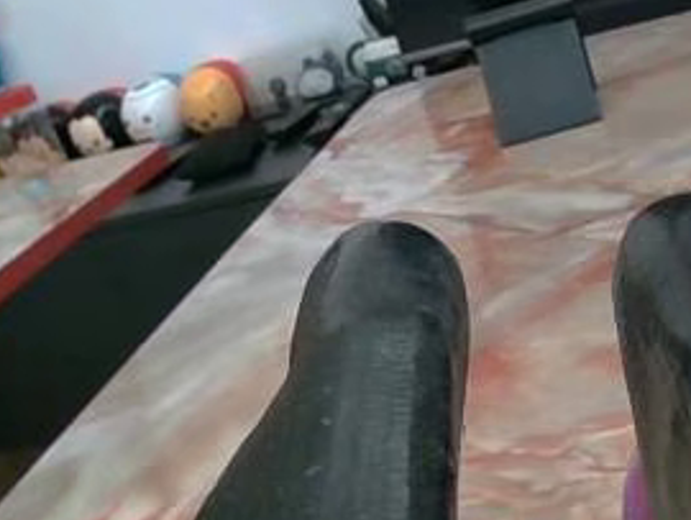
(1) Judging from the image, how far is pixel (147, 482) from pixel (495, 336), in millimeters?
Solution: 147 mm or so.
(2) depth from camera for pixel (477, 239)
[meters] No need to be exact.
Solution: The camera is 0.52 m from pixel (477, 239).
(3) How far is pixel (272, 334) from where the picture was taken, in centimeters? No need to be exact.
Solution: It's 51 cm away.
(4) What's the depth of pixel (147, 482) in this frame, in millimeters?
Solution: I'd estimate 419 mm.
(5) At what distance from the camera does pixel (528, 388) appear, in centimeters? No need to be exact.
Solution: Close to 38 cm.
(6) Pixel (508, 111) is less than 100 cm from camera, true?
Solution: Yep
